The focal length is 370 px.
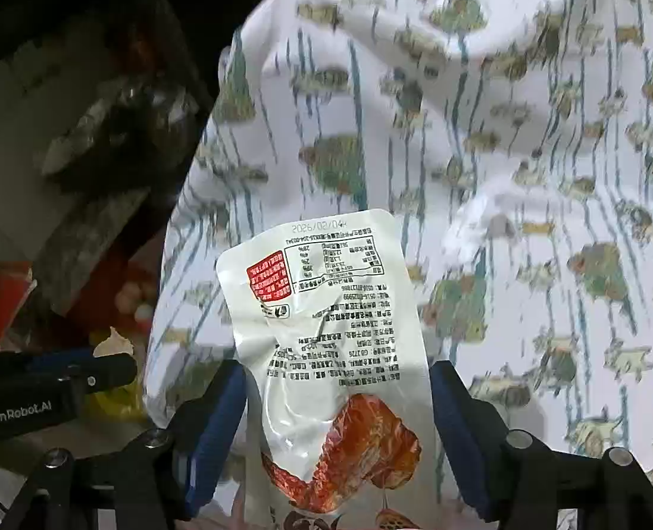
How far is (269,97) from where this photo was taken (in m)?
0.310

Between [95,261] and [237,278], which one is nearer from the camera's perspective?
[237,278]

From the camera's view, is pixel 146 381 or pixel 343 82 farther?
pixel 146 381

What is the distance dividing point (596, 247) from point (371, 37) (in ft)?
0.989

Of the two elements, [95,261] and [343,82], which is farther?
[95,261]

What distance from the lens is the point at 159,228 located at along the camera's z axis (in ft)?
2.241

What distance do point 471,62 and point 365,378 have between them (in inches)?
10.38

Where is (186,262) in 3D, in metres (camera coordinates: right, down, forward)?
(-0.178, -0.004, 0.443)

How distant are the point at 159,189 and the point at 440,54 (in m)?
0.575

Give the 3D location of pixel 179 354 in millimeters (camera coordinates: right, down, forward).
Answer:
(-157, 95, 360)

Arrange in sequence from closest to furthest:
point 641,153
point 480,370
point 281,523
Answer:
point 281,523 < point 480,370 < point 641,153

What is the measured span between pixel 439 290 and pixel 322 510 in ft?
0.869

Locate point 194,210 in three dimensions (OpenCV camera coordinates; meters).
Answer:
(-0.163, -0.068, 0.429)

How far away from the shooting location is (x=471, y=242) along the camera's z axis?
1.136 ft

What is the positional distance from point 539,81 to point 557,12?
7.3 centimetres

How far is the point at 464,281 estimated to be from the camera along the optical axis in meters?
0.331

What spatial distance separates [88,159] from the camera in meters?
0.546

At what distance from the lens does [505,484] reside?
0.060 metres

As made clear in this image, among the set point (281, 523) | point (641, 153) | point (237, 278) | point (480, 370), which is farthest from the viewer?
point (641, 153)

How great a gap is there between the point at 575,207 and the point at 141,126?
0.636 m

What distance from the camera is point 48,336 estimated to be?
0.451 m

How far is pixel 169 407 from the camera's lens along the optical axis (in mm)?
320

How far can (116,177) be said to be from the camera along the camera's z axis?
62.6 cm
